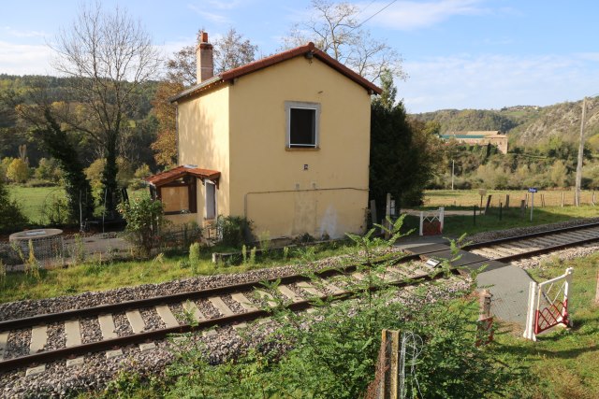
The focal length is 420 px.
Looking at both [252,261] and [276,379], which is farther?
[252,261]

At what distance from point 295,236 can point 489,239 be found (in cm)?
705

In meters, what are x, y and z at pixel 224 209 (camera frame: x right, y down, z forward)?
(-2.55, 0.35, 14.35)

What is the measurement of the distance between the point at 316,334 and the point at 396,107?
15.3 m

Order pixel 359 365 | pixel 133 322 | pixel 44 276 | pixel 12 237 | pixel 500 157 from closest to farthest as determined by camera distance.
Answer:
1. pixel 359 365
2. pixel 133 322
3. pixel 44 276
4. pixel 12 237
5. pixel 500 157

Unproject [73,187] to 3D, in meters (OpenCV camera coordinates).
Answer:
(-9.77, -0.53, 18.33)

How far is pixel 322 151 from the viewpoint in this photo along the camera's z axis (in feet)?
50.6

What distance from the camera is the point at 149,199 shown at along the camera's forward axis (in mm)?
13102

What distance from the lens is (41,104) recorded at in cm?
1948

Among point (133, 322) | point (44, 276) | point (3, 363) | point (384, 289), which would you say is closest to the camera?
point (384, 289)

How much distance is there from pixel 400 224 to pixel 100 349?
5579 mm

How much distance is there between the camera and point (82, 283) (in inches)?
415

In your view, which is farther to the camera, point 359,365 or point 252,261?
point 252,261

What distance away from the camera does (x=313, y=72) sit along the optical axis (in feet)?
49.1

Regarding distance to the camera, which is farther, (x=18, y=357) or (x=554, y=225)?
(x=554, y=225)

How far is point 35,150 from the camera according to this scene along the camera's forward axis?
53.0m

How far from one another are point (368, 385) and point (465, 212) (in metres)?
21.4

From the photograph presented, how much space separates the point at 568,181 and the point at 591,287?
53.9m

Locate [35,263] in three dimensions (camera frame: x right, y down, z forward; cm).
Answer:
(-696, 170, 1116)

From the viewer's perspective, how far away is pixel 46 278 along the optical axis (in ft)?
35.1

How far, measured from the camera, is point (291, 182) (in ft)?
49.2

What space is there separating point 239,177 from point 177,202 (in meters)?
3.86

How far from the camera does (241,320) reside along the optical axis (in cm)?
834
